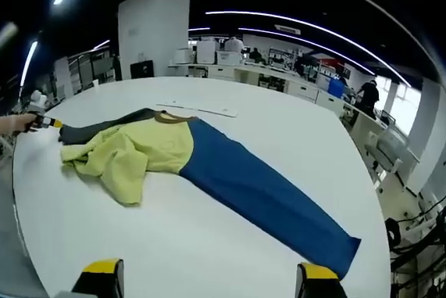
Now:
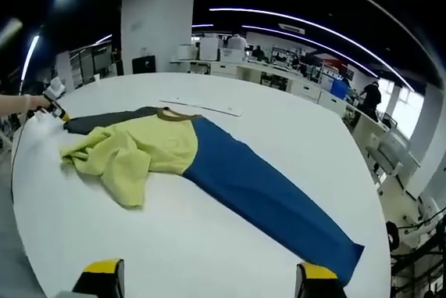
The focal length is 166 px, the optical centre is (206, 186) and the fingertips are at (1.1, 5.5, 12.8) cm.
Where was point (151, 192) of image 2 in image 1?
[148, 190]
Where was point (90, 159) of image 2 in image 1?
[90, 161]
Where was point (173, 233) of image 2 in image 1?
[170, 229]
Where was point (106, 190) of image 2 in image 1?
[105, 189]
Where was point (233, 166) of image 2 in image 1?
[228, 165]
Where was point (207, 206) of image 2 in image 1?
[203, 203]
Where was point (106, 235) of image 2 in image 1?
[105, 232]
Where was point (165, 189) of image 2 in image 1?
[162, 188]
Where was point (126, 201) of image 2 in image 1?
[125, 199]
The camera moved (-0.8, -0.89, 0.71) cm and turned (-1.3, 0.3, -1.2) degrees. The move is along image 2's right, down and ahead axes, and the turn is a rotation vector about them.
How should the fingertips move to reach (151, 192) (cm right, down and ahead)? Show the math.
In image 1: (148, 190)
Lens distortion: small
With the camera's turn undone = (148, 190) rotated by (1.3, -0.3, 1.2) degrees = (147, 185)
Disparity in y = 185 - 192 = -7 px, too small to triangulate
Estimated depth ~ 23.0 cm
Right of the camera ~ -8.0 cm
Down from the camera ~ 0.8 cm
From the fingertips = (right, down, depth) - fingertips = (-8.0, 0.8, 23.0) - (1.1, 5.5, 12.8) = (-9.1, -4.7, 10.2) cm
Between the fingers? no
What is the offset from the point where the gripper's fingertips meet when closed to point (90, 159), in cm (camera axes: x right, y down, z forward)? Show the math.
In image 1: (90, 161)
Lens distortion: too large to triangulate
Estimated depth ~ 22.2 cm
Right of the camera ~ -19.2 cm
Down from the camera ~ -4.4 cm
From the fingertips = (right, down, depth) - fingertips = (-19.2, -4.4, 22.2) - (1.1, 5.5, 12.8) = (-20.3, -9.9, 9.4) cm
Between the fingers? no
